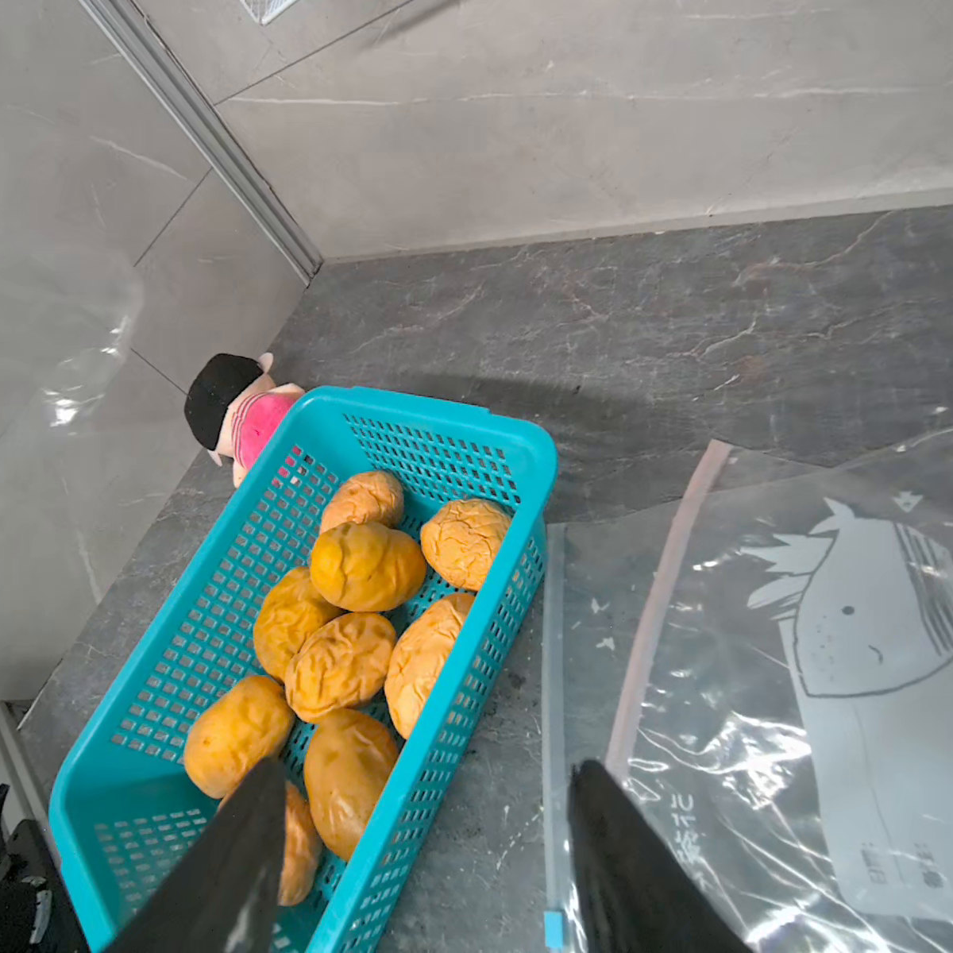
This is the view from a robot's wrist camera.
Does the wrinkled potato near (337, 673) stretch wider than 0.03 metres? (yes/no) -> yes
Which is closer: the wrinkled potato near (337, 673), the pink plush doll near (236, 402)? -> the wrinkled potato
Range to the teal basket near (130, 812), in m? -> 0.381 metres
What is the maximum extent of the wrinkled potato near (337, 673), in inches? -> 3.4 inches
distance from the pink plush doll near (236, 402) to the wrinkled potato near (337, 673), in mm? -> 345 millimetres
